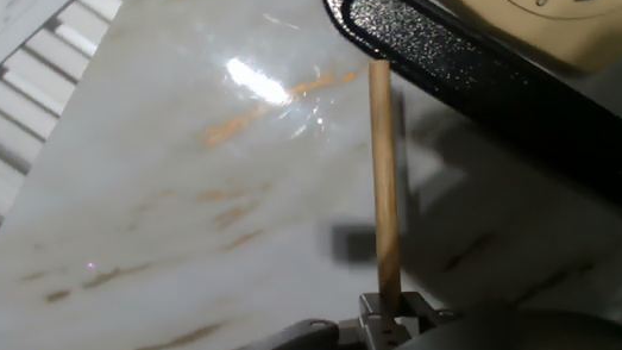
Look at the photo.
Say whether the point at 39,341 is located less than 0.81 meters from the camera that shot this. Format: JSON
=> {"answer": true}
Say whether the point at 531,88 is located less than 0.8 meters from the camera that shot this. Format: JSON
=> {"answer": true}
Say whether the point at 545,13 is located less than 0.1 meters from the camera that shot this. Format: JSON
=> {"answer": false}
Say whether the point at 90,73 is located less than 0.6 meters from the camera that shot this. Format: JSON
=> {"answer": true}
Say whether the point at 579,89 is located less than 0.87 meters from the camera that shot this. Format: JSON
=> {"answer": true}
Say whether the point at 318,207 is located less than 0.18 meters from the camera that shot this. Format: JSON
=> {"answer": false}
